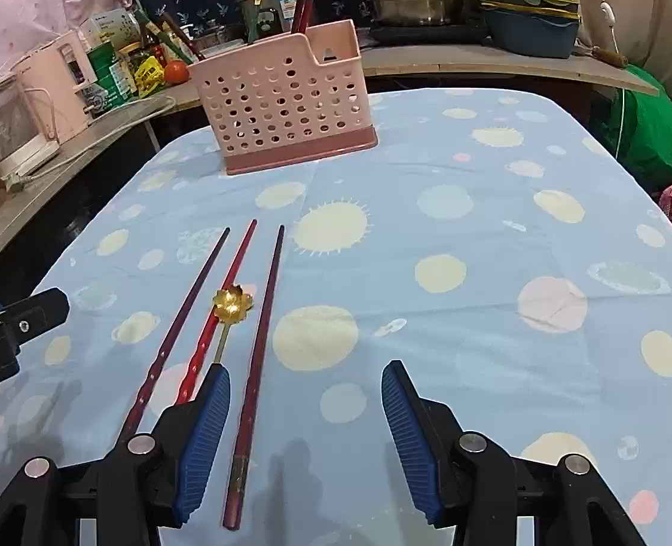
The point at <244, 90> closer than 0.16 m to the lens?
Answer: No
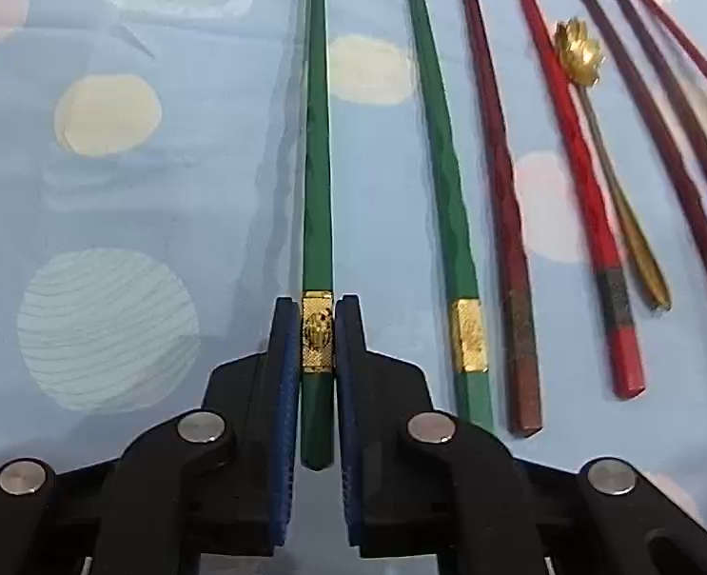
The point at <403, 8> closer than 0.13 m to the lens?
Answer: No
